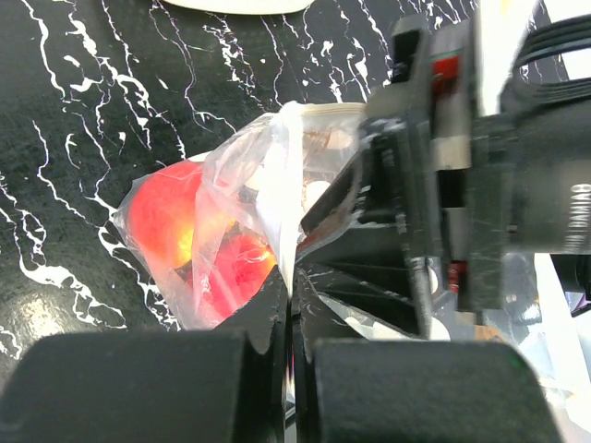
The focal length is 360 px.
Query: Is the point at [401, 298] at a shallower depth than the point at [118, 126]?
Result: Yes.
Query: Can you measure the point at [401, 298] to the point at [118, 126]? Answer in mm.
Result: 265
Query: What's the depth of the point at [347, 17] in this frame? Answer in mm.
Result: 408
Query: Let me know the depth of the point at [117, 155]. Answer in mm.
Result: 294
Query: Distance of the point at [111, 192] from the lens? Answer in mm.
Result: 290
